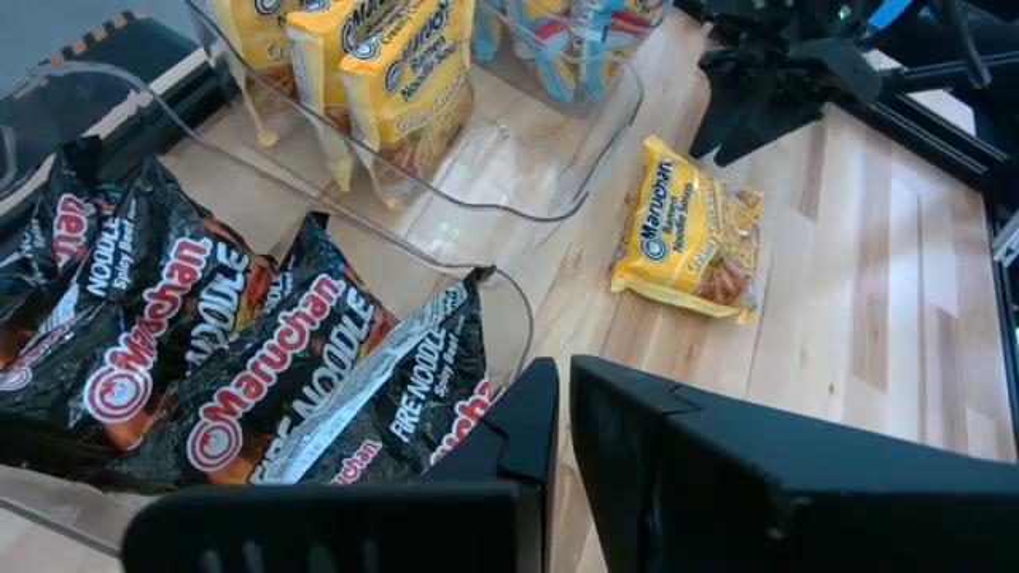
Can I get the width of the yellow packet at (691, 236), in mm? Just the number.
108
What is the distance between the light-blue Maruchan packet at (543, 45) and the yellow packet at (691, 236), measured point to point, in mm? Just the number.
209
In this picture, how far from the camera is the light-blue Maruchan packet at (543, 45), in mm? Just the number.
446
